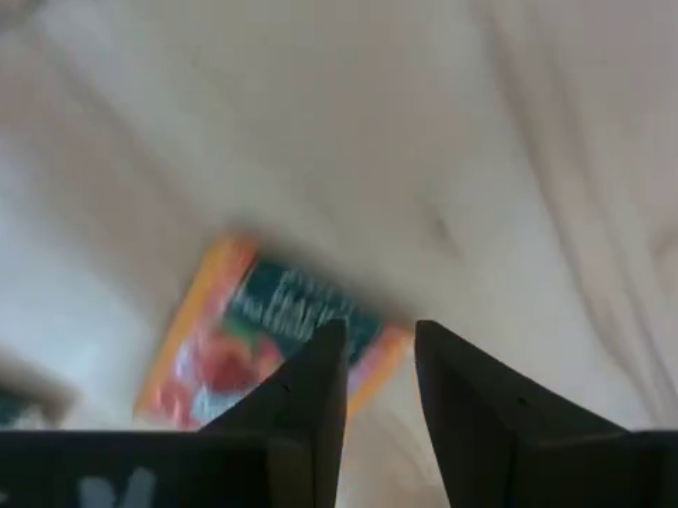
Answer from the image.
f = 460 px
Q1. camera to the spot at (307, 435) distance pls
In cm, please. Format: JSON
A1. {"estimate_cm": 5.6}

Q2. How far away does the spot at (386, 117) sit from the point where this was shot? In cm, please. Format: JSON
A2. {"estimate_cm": 10.3}

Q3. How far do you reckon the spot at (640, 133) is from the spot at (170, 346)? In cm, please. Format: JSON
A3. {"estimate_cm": 13.7}

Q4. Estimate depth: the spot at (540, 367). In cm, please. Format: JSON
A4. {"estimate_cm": 14.4}

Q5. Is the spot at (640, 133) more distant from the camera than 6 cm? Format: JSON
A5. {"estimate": true}

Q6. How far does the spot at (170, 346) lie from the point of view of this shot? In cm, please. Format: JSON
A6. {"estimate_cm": 13.9}

